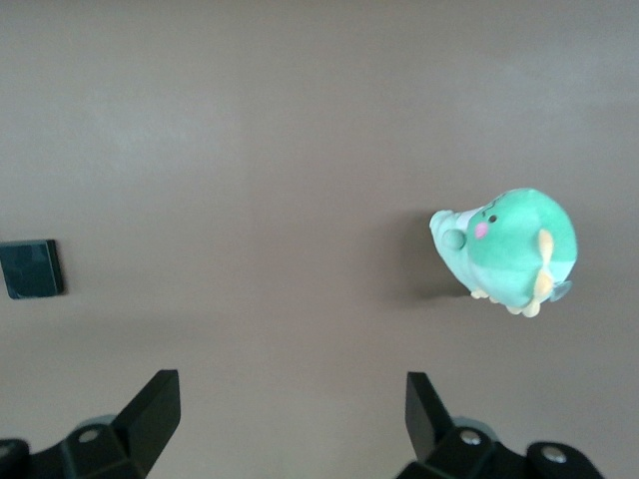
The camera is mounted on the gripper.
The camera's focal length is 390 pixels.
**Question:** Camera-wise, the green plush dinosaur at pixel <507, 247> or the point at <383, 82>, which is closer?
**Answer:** The green plush dinosaur at pixel <507, 247>

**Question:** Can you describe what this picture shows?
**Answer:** A mint-green plush toy and a small dark square object lie on a plain surface, with two black gripper fingers at the bottom edge.

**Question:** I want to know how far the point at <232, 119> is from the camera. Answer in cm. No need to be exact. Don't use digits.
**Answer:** Fifty-two centimetres

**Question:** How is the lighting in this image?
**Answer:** Soft and somewhat dim

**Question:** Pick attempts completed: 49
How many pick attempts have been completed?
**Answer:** 49 pick attempts have been completed.

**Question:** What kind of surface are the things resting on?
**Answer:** A plain, smooth grayish-beige surface

